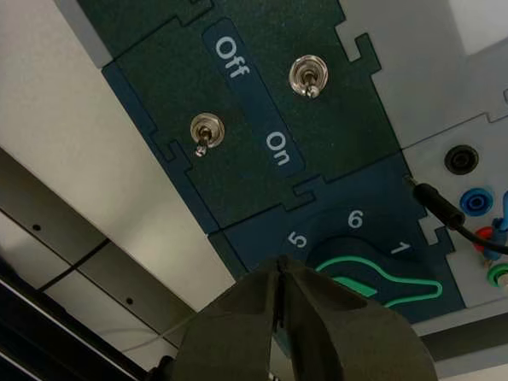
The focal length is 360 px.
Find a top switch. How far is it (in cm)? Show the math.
Position in the image: (307, 77)
Opposite edges: (302, 95), (315, 56)
Apparent size = √((315 - 302)² + (95 - 56)²) = 41 px
True size ≈ 1.7 cm
Depth = focal length · true size / apparent size = 360 · 1.7 / 41 = 14.9 cm
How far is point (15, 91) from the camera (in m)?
0.275
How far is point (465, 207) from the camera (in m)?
0.173
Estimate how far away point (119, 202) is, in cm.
30.3
